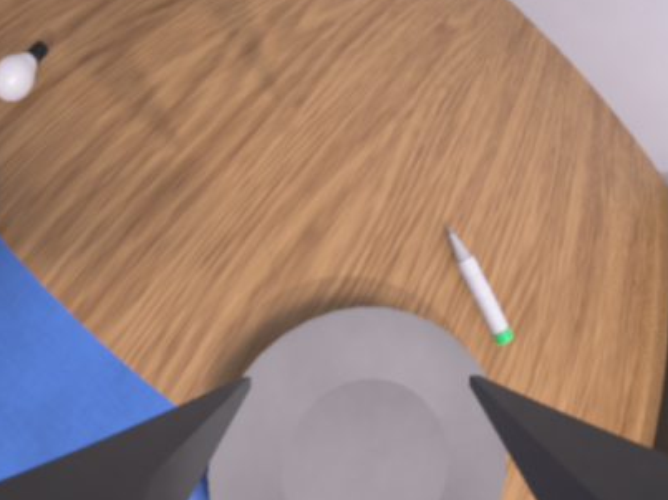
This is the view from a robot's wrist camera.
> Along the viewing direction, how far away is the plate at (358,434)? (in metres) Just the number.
0.265
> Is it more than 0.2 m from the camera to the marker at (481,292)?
Yes.
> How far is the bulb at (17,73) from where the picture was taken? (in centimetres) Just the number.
21.1
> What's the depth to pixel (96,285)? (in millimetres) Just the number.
230
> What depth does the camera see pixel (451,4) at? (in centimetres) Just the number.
47.7
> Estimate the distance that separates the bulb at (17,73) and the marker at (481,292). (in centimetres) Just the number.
37.6
